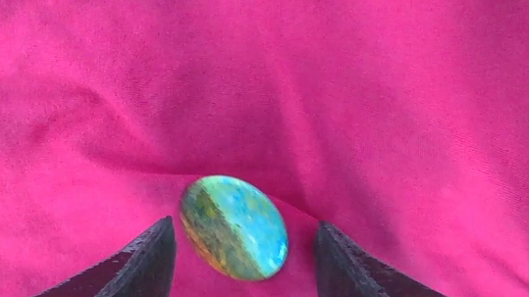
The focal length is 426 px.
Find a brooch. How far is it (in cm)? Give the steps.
Position in the image: (233, 228)
Edges: (201, 256), (268, 199)
Size in pixels = √((268 - 201)² + (256 - 199)²) = 88 px
Physical size ≈ 3.0 cm
Depth = focal length × physical size / size in pixels = 426 × 3.0 / 88 = 14.5 cm
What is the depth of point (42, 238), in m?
0.166
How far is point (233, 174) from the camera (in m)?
0.155
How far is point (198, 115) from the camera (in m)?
0.148
